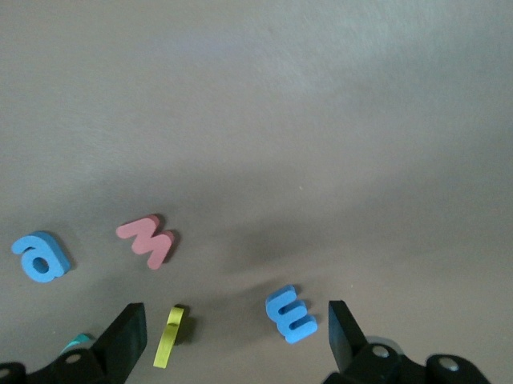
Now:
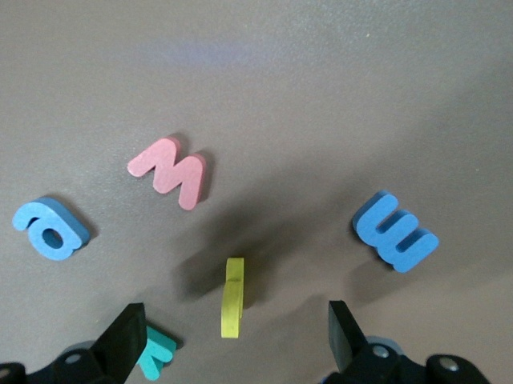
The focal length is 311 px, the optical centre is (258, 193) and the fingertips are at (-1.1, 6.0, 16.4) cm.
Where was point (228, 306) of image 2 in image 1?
[163, 344]
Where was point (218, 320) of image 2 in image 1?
[154, 353]
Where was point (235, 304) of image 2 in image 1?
[169, 343]
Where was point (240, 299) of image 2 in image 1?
[173, 340]
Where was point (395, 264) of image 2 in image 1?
[286, 336]
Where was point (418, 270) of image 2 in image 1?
[302, 342]
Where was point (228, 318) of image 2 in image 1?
[162, 353]
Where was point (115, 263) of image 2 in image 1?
[85, 293]
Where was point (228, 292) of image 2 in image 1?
[166, 333]
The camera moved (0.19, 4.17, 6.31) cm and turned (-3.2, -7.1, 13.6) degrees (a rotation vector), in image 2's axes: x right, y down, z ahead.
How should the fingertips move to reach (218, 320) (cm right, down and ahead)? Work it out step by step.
In image 1: (154, 353)
Lens distortion: small, but the parallax is too slight for a reliable depth
Estimated depth ≈ 17.0 cm
Right of the camera = (x − centre x) × depth ÷ focal length = (218 − 258) × 17.0 ÷ 311 = -2.2 cm
Down from the camera = (y − centre y) × depth ÷ focal length = (320 − 193) × 17.0 ÷ 311 = 6.9 cm
From the fingertips = (right, down, depth) − fingertips = (-2.2, 6.9, 17.0) − (-1.1, 6.0, 16.4) = (-1.1, 0.9, 0.6) cm
Between the fingers? maybe
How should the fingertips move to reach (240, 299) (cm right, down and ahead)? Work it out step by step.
In image 1: (173, 340)
Lens distortion: small
Without the rotation = (173, 340) rotated by (3.2, 7.1, -13.6) degrees = (247, 328)
Parallax in y = 328 − 299 = 29 px
Pixels from centre = 328 − 193 = 135 px
Depth = (focal length × move down − pixels from centre × move ahead) ÷ parallax = (311 × 4.17 − 135 × 6.31) ÷ 29 = (1296.87 − 851.85) ÷ 29 = 445.02 ÷ 29 = 15.3 cm
Right of the camera = (x − centre x) × depth ÷ focal length = (240 − 258) × 15.3 ÷ 311 = -0.9 cm
Down from the camera = (y − centre y) × depth ÷ focal length = (299 − 193) × 15.3 ÷ 311 = 5.2 cm
From the fingertips = (right, down, depth) − fingertips = (-0.9, 5.2, 15.3) − (-1.1, 6.0, 16.4) = (0.2, -0.8, -1.1) cm
Between the fingers? yes
